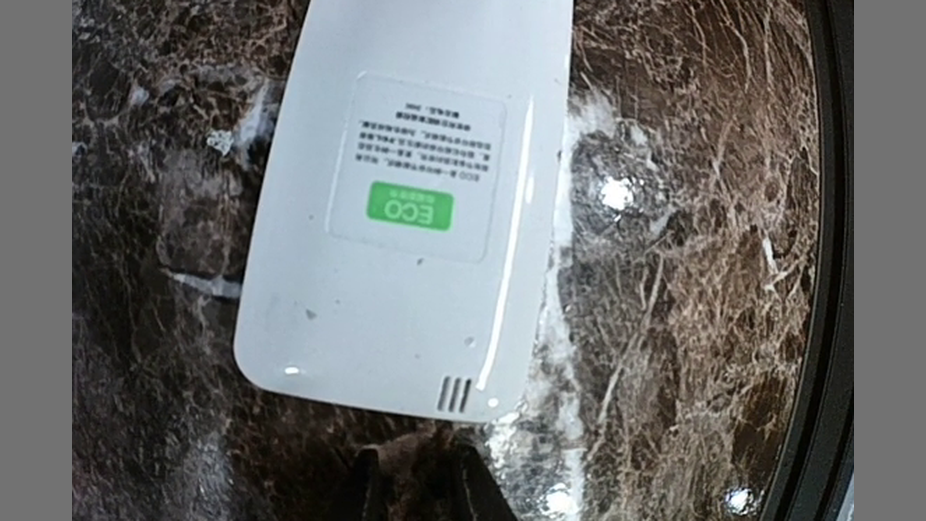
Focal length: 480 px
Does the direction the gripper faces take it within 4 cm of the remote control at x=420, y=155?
no
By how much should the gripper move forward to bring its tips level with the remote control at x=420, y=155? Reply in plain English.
Still 1.9 cm.
